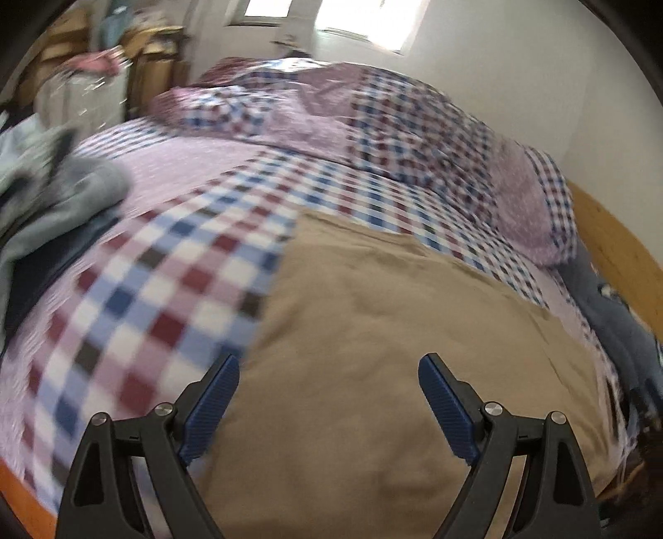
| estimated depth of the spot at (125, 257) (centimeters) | 17 |
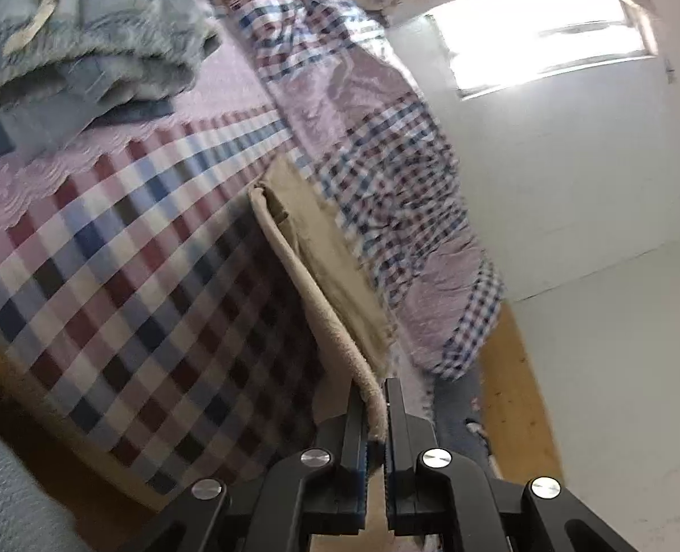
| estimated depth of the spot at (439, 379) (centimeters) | 128 |
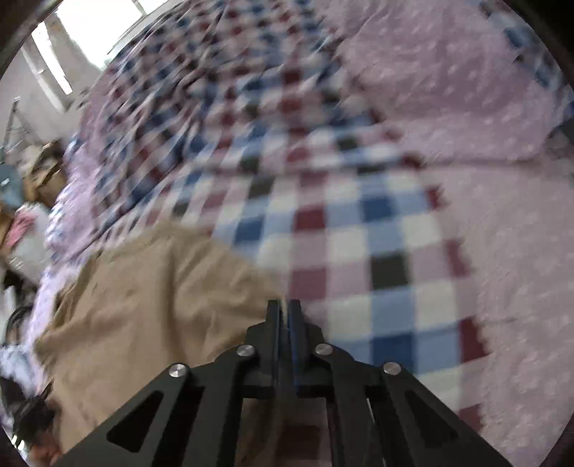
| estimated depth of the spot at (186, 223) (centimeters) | 20 |
